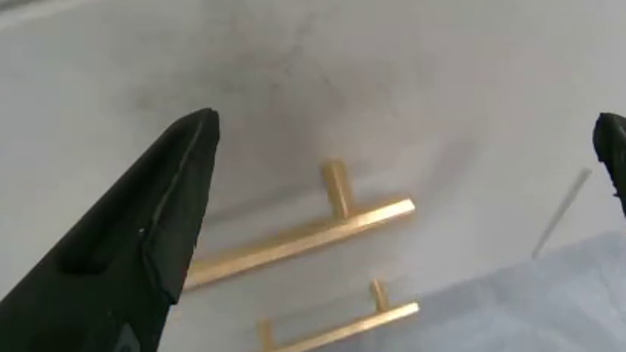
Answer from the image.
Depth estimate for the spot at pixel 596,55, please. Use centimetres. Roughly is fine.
about 20cm
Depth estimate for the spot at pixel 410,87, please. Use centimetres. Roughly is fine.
about 19cm
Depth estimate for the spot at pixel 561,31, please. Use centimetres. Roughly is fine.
about 18cm
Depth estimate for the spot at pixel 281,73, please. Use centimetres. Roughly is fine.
about 17cm
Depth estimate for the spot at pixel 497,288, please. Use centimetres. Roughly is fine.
about 58cm
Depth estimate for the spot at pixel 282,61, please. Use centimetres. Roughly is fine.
about 17cm
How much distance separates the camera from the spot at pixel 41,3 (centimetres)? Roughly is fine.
about 13cm
